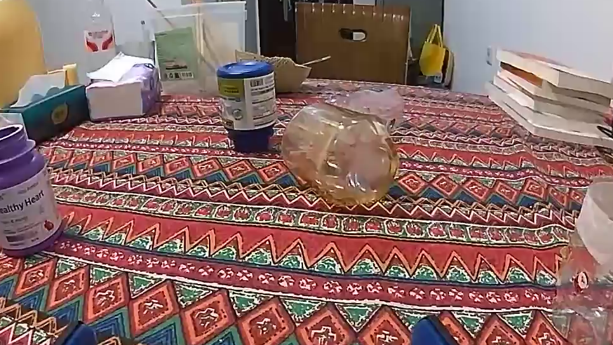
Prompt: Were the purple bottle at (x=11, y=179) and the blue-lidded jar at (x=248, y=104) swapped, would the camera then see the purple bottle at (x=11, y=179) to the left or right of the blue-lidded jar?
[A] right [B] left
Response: [A] right

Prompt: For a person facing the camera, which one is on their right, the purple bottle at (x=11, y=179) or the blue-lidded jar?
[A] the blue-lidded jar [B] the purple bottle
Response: [B] the purple bottle

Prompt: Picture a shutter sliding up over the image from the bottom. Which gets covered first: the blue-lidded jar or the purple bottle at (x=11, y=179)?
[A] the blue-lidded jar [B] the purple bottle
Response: [B] the purple bottle

